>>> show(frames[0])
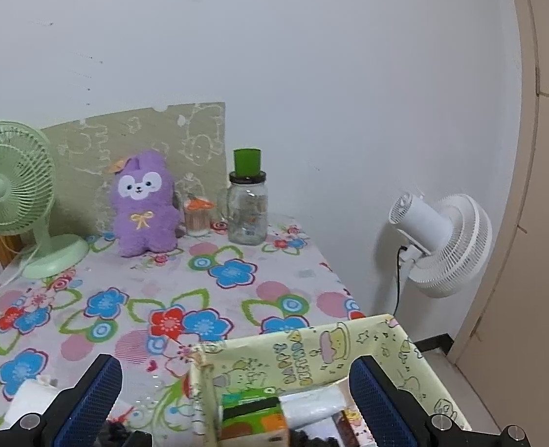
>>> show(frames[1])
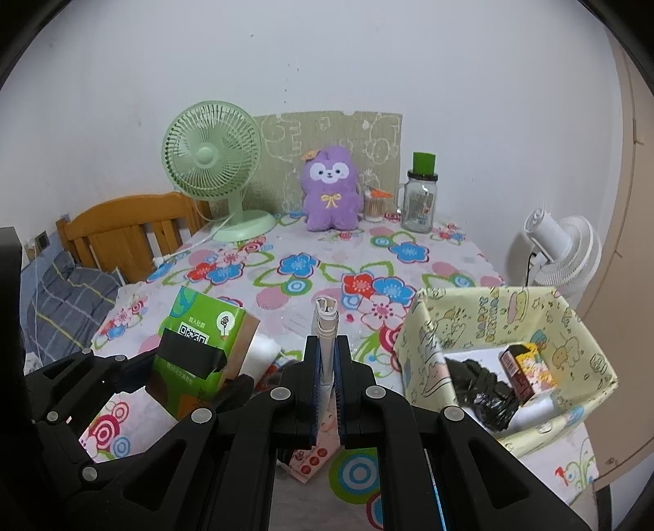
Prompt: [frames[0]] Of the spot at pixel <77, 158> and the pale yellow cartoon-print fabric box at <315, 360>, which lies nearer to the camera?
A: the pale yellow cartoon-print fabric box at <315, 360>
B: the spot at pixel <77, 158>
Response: A

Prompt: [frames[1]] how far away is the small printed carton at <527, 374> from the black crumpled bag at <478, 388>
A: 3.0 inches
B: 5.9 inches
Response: A

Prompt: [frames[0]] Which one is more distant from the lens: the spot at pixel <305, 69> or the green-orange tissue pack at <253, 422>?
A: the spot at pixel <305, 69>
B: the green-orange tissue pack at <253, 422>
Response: A

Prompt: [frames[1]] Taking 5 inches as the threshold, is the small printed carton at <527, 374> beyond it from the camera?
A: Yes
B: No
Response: A

